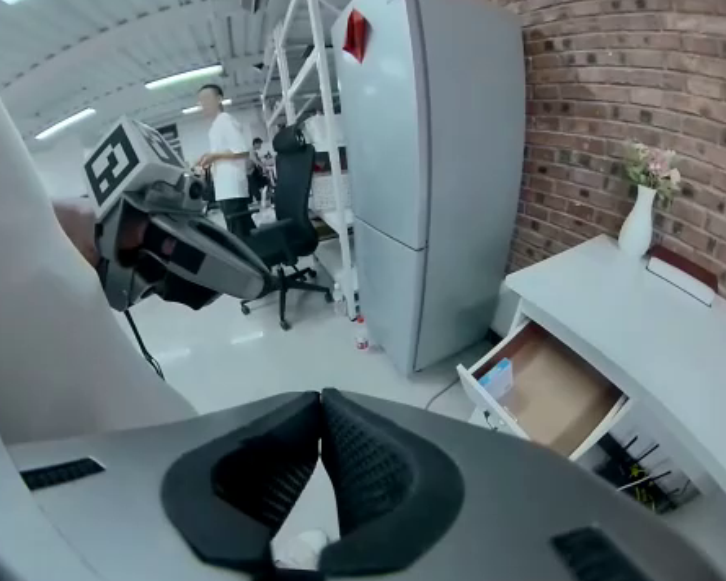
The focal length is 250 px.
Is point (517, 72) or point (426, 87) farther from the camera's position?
point (517, 72)

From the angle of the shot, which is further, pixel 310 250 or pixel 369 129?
pixel 310 250

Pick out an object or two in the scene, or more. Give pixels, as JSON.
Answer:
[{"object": "person", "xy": [225, 150]}]

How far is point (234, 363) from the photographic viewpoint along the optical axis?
140.8cm

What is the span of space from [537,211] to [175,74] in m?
4.447

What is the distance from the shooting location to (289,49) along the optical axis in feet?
4.545

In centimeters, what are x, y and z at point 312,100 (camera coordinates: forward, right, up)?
(160.5, -35.6, 150.8)

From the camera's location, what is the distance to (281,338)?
158.8 centimetres

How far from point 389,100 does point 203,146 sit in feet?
16.100

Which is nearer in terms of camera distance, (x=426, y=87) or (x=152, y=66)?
(x=426, y=87)

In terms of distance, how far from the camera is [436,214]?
32.55 inches

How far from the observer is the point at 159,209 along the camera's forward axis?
0.489 feet

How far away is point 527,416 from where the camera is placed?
0.561m

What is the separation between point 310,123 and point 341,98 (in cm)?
45.4

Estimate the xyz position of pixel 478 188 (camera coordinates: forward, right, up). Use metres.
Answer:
(0.867, 0.447, 0.373)

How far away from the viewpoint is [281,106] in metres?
1.870

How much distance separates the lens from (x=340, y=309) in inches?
70.32

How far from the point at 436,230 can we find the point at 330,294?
3.873 feet
